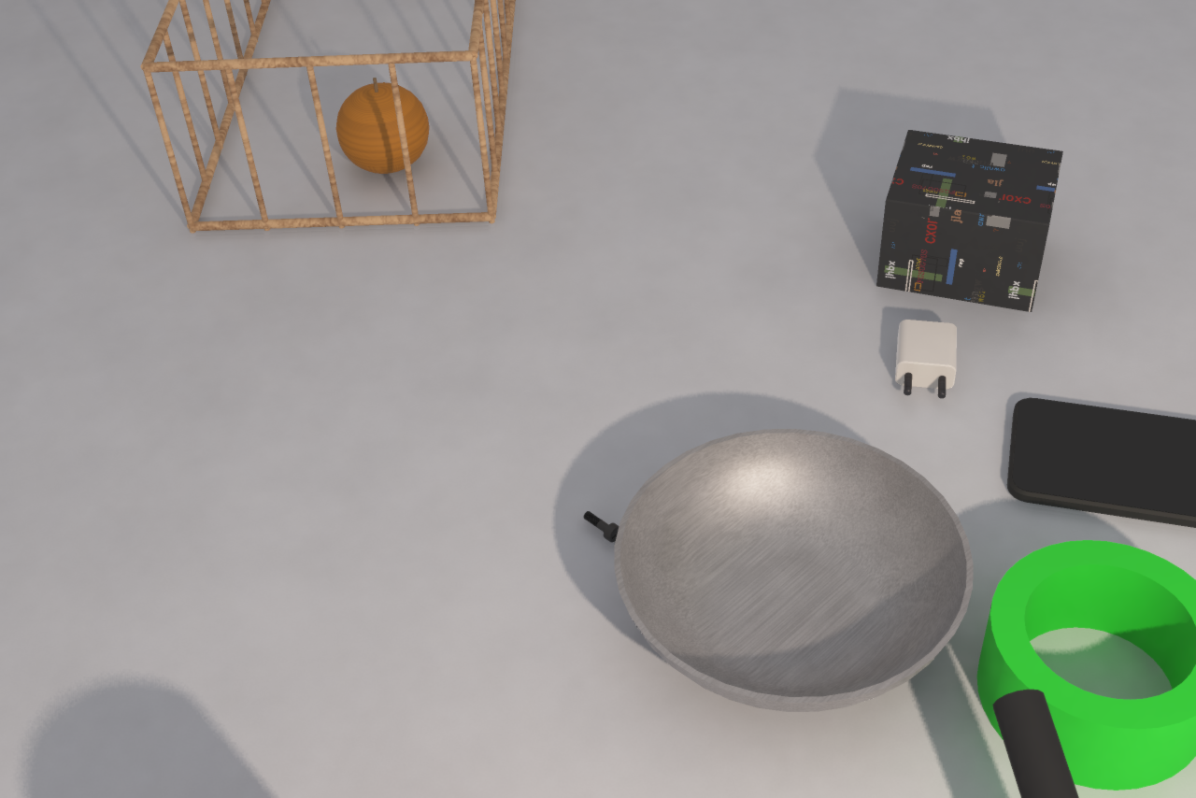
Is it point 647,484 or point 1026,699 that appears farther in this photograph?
point 647,484

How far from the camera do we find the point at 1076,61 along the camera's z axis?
3.639 feet

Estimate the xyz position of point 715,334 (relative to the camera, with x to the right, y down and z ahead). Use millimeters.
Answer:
(71, -39, 907)

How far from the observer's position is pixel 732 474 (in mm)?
784

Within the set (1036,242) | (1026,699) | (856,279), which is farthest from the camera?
(856,279)

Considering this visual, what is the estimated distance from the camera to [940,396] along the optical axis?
0.846 m

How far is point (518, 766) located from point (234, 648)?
0.162m

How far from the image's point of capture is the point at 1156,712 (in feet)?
2.114

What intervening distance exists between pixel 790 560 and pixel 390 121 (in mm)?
427

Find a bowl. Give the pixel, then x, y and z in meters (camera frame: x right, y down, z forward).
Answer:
[793,569], at (0.100, 0.087, 0.767)

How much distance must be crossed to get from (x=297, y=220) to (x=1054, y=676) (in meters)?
0.576

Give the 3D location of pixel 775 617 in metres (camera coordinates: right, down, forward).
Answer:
(0.088, 0.108, 0.745)

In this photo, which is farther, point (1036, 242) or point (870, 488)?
point (1036, 242)

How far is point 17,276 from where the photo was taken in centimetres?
97.9

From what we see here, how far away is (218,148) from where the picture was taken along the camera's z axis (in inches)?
41.91

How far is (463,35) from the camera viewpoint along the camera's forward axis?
117.6 centimetres

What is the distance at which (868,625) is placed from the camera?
73.8 cm

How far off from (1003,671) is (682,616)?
157 millimetres
